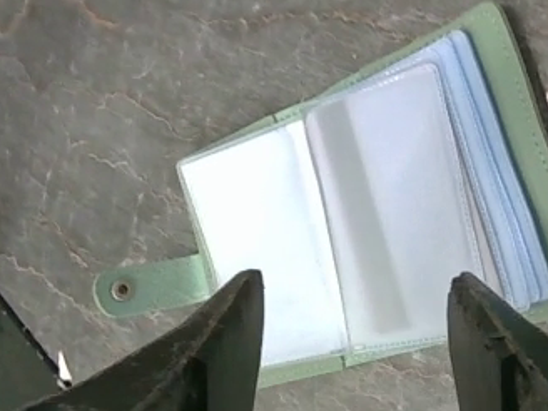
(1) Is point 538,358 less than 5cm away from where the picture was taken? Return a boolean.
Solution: False
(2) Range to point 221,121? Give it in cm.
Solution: 29.4cm.
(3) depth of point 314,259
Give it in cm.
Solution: 24.7cm.
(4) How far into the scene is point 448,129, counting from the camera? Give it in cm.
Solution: 21.1cm.
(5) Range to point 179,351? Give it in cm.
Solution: 10.0cm.
